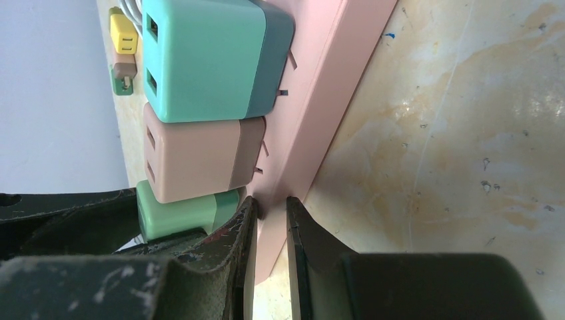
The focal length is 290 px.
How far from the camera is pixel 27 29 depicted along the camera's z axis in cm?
59.4

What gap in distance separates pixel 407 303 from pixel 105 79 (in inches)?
31.88

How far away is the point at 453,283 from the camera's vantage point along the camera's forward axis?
32 mm

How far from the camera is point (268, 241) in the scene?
0.548ft

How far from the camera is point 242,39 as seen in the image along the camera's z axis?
0.330ft

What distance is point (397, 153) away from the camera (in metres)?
0.11

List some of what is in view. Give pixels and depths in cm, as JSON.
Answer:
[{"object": "pink strip", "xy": [320, 101], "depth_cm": 11.4}]

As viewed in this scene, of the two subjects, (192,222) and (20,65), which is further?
(20,65)

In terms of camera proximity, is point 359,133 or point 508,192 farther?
point 359,133

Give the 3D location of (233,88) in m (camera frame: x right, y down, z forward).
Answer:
(-0.019, -0.028, 0.112)

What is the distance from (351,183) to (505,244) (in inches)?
2.35

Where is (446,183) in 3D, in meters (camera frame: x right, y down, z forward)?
(0.056, 0.007, 0.097)

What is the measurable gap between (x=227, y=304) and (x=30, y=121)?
2.539 feet

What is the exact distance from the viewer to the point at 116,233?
0.15m

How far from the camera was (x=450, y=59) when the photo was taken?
90mm

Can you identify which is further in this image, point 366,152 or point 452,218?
point 366,152

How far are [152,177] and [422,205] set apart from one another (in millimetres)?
114

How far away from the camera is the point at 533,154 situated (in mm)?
77
